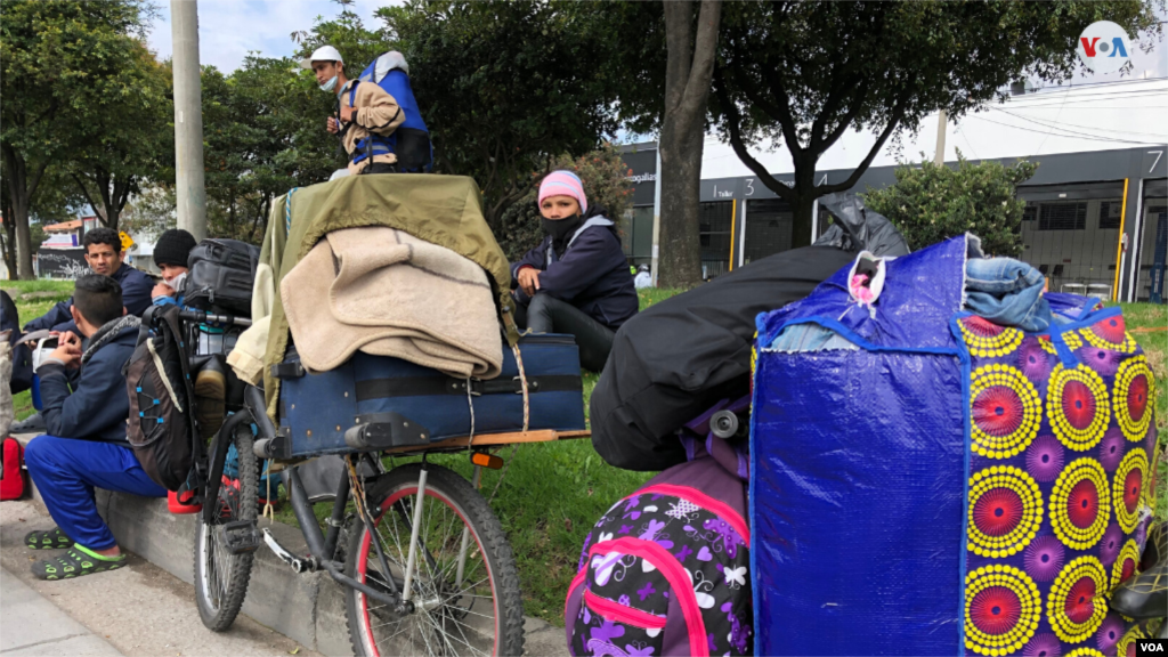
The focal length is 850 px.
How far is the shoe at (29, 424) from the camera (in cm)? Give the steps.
Opposite edges: (9, 432), (44, 421)
Actual size parallel to the image plane ≈ 26.7 cm
Size in pixels = √((44 - 9)² + (432 - 421)²) = 37 px
Depth = focal length × actual size / size in pixels = 850 × 26.7 / 37 = 613.4 cm
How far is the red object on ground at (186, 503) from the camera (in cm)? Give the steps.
Opposite edges: (167, 503), (201, 503)
Actual size parallel to the image plane ≈ 17.2 cm
Size in pixels = 201 - 167 = 34 px
Depth = focal length × actual size / size in pixels = 850 × 17.2 / 34 = 430.0 cm
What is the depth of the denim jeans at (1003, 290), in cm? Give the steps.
Opposite edges: (964, 306), (1049, 306)
Actual size parallel to the image plane ≈ 14.6 cm
Size in pixels = 1049 - 964 = 85 px
Depth = focal length × actual size / size in pixels = 850 × 14.6 / 85 = 146.0 cm
